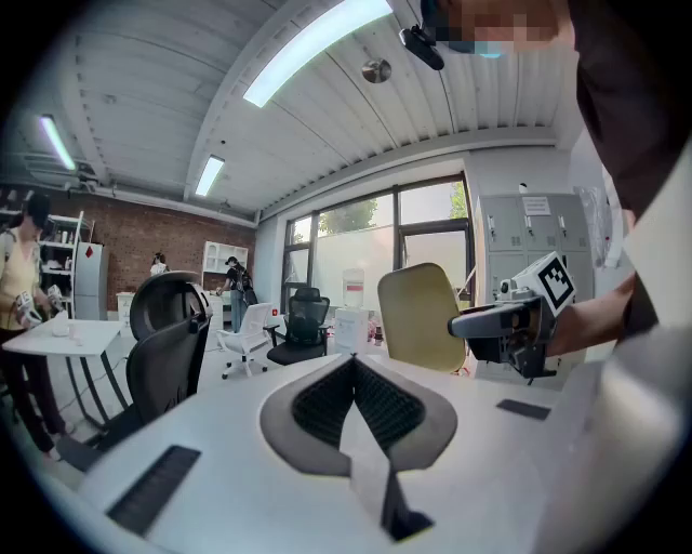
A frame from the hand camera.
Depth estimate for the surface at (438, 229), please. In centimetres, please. 193 centimeters
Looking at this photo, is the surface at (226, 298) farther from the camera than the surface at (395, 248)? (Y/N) Y
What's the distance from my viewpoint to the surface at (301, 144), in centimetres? 180 centimeters
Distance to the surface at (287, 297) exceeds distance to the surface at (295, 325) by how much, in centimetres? 177 centimeters
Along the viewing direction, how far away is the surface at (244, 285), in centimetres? 306 centimeters
